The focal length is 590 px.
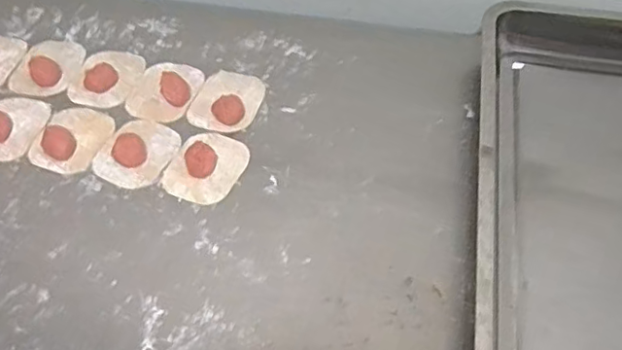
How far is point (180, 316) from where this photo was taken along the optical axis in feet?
1.744

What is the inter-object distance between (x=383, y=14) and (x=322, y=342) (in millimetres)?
446

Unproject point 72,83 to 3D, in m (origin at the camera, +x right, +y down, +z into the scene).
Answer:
(-0.271, -0.104, 0.675)

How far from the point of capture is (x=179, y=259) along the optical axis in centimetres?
56.1

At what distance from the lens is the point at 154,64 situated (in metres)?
0.695

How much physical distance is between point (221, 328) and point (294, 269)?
0.278ft

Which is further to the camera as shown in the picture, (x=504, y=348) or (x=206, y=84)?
(x=206, y=84)

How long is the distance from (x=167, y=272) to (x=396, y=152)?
0.848ft

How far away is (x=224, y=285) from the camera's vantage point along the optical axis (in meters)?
0.547

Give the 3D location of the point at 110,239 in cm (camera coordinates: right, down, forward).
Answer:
(-19.4, 6.3, 57.4)

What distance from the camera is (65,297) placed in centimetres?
54.6

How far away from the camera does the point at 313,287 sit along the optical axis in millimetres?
544

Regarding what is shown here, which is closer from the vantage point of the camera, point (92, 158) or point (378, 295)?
point (378, 295)

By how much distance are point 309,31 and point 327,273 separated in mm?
319

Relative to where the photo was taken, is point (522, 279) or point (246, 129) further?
point (246, 129)

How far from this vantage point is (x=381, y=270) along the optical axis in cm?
55.0

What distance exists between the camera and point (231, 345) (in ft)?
1.697

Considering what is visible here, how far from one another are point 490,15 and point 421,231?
266mm

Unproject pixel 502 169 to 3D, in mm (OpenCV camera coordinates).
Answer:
(196, -5, 607)

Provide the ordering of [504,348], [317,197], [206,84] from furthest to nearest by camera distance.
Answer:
[206,84] → [317,197] → [504,348]

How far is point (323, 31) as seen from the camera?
72.5 cm

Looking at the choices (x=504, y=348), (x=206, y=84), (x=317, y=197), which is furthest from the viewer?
(x=206, y=84)

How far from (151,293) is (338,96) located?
0.947 feet
